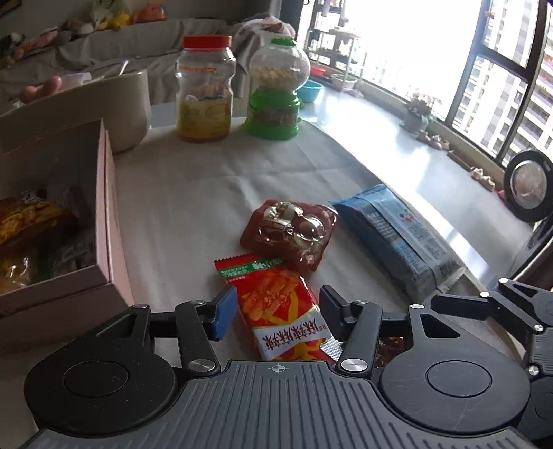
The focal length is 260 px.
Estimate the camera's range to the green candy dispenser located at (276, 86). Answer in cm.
32.1 centimetres

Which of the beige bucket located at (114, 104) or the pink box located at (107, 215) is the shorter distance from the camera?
The pink box

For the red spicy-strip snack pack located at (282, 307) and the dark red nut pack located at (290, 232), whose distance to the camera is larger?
The dark red nut pack

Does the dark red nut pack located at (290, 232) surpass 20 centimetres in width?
No

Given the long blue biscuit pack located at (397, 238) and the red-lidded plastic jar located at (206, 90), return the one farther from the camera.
The red-lidded plastic jar

